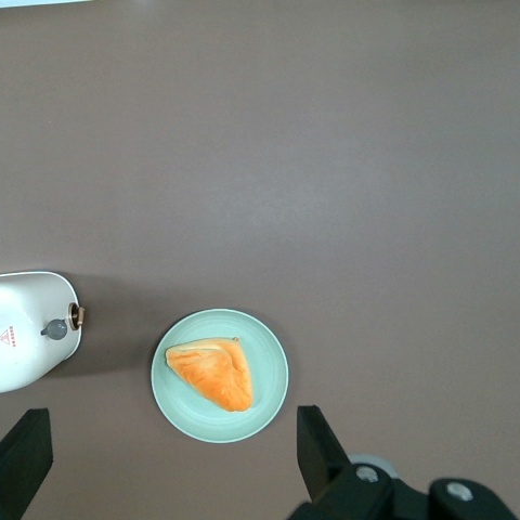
(1) If the cream-white toaster were shoved straight toward the pastry, which way would it slide in the camera's view, right or left?
Solution: Right.
(2) If the pastry stays put and the grey toaster button at <54, 329> is nudged sideways toward it, is the grey toaster button at <54, 329> nudged left or right?
Solution: Right.
(3) Pushing it away from the image centre, which direction does the cream-white toaster go: left or right?
Solution: Left.
(4) If the photo were rotated a quarter turn counterclockwise, would the grey toaster button at <54, 329> end up nearer the top or bottom?
Solution: Bottom.
